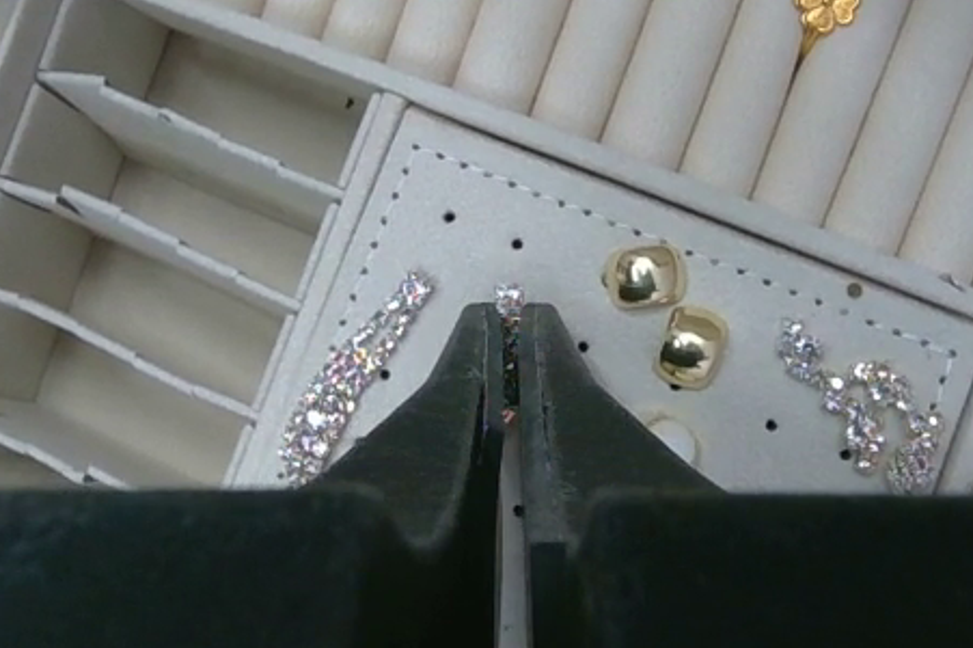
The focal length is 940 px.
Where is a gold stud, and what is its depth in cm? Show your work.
Pixel: (691, 351)
Edges: (680, 387), (705, 309)
Size in the image = sqrt((705 - 680)^2 + (387 - 309)^2) = 82 px
Physical size ≈ 1.3 cm
Depth = focal length * physical size / size in the image = 940 * 1.3 / 82 = 14.9 cm
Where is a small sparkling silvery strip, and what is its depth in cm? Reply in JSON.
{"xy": [354, 359], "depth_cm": 15.4}
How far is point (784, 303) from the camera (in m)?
0.15
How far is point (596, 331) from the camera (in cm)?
15.3
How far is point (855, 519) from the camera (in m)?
0.03
